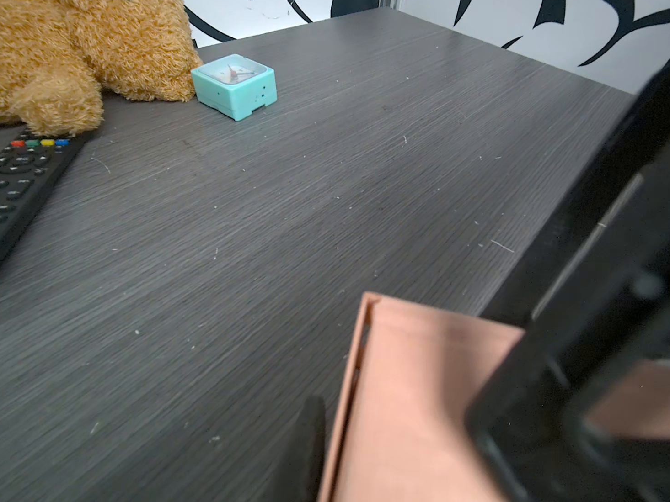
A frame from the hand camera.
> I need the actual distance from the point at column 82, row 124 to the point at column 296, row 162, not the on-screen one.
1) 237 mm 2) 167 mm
2
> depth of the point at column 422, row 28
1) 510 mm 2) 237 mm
1
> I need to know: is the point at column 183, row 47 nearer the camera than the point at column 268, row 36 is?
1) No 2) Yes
2
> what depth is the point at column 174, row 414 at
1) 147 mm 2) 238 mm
1
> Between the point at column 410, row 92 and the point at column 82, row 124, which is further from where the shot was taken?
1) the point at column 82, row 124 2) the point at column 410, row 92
2
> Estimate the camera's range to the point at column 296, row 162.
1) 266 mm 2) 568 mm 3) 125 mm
1
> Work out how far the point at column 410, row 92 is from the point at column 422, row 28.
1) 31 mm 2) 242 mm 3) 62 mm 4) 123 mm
2
